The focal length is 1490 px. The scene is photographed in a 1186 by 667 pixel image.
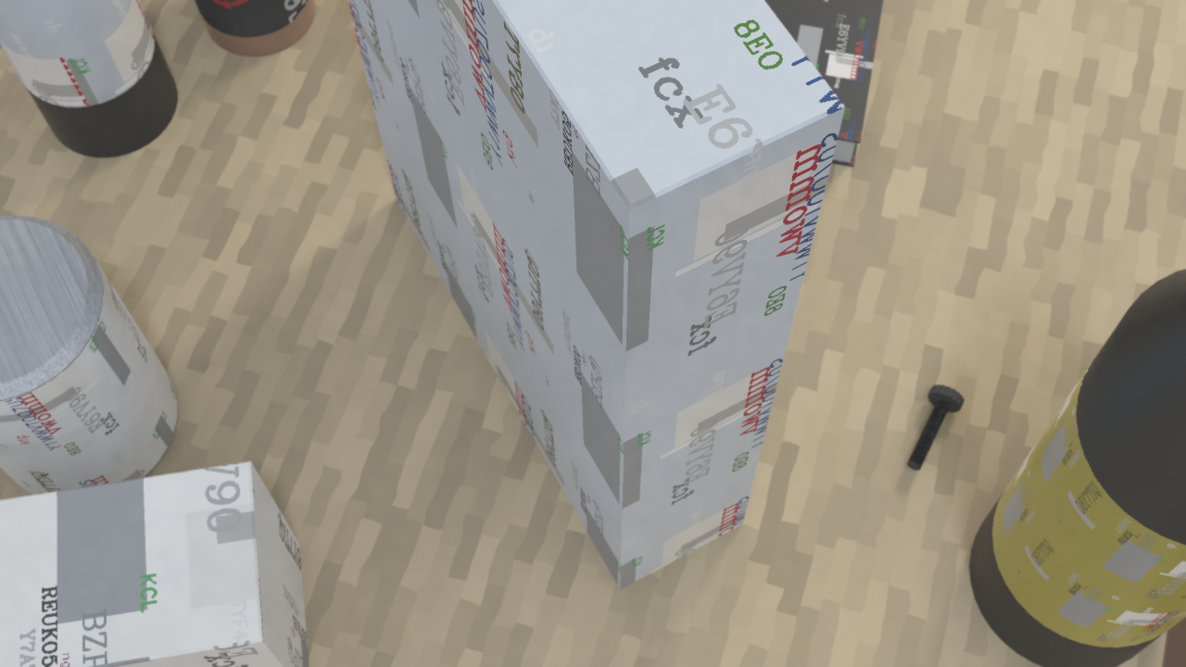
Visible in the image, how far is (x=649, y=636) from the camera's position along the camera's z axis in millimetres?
575

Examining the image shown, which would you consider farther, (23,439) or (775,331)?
(23,439)

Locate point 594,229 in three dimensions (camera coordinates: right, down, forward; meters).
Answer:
(0.000, -0.025, 0.361)

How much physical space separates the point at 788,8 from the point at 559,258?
1.039ft

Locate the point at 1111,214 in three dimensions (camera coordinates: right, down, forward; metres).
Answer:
(0.229, -0.053, 0.657)

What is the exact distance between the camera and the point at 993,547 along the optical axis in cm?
54.8

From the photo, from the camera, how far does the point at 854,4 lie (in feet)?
2.247

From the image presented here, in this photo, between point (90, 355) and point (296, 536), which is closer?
point (90, 355)

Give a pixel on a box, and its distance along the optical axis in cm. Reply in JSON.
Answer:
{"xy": [615, 231], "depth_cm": 34.4}

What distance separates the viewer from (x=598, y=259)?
14.64 inches

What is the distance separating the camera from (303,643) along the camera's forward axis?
56.5 cm

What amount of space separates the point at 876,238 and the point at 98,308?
12.89 inches

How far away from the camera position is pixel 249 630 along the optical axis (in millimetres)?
485

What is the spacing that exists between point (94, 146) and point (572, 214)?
36.9 cm

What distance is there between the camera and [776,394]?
62.0 centimetres

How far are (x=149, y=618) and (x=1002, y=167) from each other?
1.352 feet

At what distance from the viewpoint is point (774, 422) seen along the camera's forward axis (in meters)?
0.614

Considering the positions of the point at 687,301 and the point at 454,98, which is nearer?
the point at 687,301
